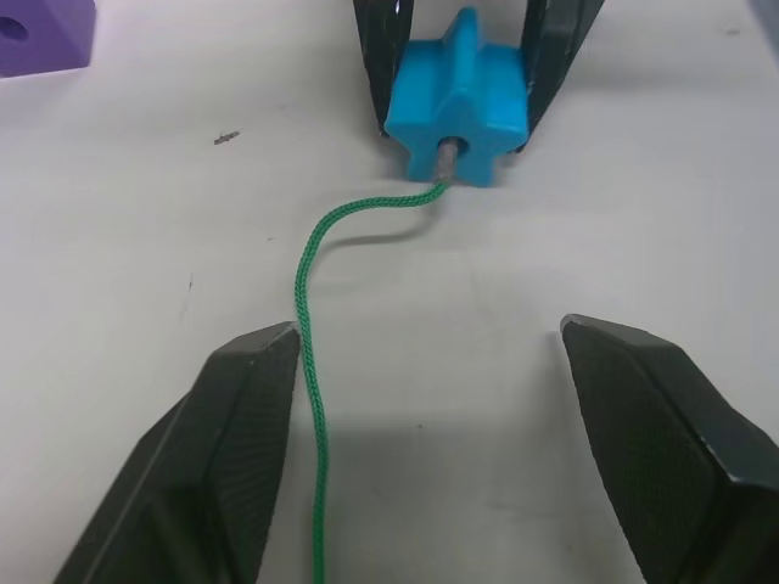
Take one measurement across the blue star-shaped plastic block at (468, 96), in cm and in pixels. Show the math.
Actual span ≈ 3.0 cm
Edge pixels: (394, 90), (526, 101)
Span in the image = √((526 − 394)² + (101 − 90)²) = 132 px
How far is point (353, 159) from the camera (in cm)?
12.6
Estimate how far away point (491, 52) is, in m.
0.11
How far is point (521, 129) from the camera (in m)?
0.10
